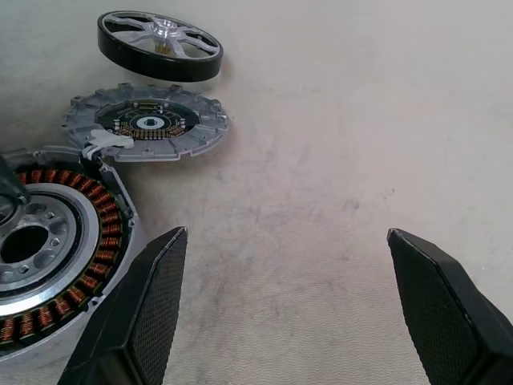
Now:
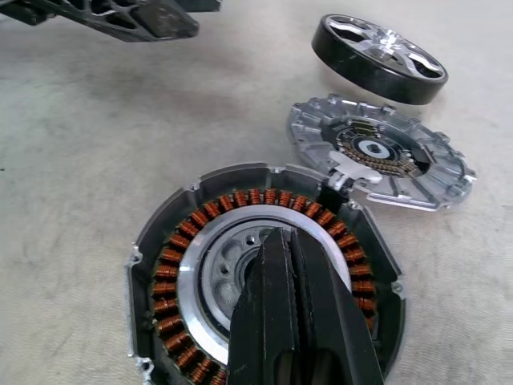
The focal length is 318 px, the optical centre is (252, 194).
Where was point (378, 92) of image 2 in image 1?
[155, 76]
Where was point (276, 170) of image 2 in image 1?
[39, 153]
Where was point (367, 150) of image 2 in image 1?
[143, 124]
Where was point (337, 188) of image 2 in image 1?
[89, 157]
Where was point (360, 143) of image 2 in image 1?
[139, 120]
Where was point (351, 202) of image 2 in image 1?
[103, 167]
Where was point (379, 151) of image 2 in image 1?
[154, 123]
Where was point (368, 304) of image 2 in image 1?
[112, 241]
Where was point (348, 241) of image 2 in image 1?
[103, 199]
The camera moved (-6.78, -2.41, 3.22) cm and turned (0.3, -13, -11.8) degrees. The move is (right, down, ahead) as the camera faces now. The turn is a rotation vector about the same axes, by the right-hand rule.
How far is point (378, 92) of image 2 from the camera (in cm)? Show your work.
Match in image 1: (155, 76)
Lens distortion: small
Corrected for the turn = (155, 76) rotated by (-0.3, 13, 11.8) degrees = (254, 72)
Disparity in x = 254 - 378 = -124 px
Pixels from centre = 254 - 252 = 2 px
Depth = (focal length * move right - pixels from centre * move ahead) / disparity = (318 * (-6.78) - 2 * 3.22) / (-124) = (-2156.04 - 6.44) / (-124) = -2162.48 / (-124) = 17.4 cm
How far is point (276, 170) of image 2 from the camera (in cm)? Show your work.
Match in image 1: (39, 153)
Lens distortion: small
Corrected for the turn = (39, 153) rotated by (-0.3, 13, 11.8) degrees = (142, 128)
Disparity in x = 142 - 276 = -134 px
Pixels from centre = 142 - 252 = -110 px
Depth = (focal length * move right - pixels from centre * move ahead) / disparity = (318 * (-6.78) - (-110) * 3.22) / (-134) = (-2156.04 - (-354.2)) / (-134) = -1801.84 / (-134) = 13.4 cm
